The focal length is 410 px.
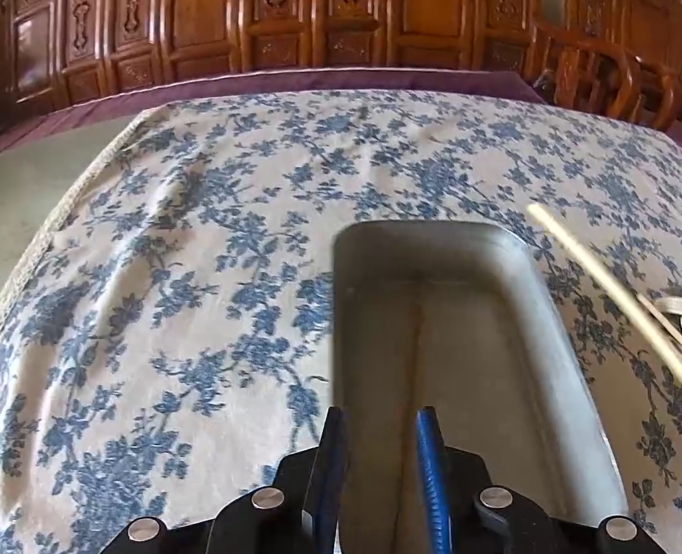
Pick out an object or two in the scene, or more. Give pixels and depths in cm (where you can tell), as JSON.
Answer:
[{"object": "grey oblong tray", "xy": [557, 331], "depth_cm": 19.2}, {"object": "blue-flowered tablecloth", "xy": [181, 262], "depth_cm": 31.5}, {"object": "chopstick", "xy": [603, 276]}]

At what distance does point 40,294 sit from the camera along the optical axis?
293 millimetres

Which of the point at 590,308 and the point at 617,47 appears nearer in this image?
the point at 590,308

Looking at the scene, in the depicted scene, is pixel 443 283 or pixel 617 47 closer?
pixel 443 283

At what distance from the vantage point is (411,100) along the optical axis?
57.6 cm

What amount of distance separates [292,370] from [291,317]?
4.2cm

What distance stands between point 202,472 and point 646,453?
0.854ft

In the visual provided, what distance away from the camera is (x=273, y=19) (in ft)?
3.482

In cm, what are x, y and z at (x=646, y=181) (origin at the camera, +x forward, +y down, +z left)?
(43.5, -14.1, -40.5)

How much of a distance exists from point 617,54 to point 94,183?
0.966 m

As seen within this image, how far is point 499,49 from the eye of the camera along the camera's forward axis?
1.081 metres

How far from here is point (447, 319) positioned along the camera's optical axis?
0.263 m

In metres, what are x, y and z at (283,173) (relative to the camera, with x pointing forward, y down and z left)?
(0.410, -0.105, 0.060)

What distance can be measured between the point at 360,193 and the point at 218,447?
256mm

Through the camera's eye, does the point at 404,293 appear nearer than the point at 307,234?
Yes

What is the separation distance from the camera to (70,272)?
313 millimetres

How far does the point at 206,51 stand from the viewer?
1.106 m

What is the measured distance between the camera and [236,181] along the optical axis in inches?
15.85
